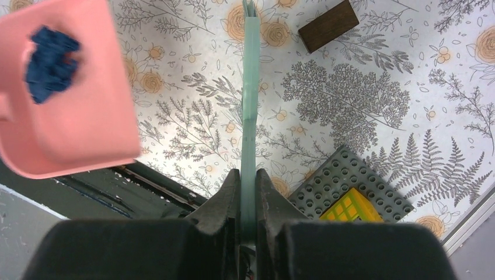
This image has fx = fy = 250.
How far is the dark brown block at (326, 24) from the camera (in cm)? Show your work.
Real span ≈ 3.0 cm
Edge pixels: (321, 15), (335, 38)
Span in pixels = √((335 - 321)² + (38 - 15)²) = 27 px
Distance = focal length × real span / span in pixels = 250 × 3.0 / 27 = 27.8 cm
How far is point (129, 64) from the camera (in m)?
0.329
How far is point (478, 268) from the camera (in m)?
0.355
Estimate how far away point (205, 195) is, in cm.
36.9
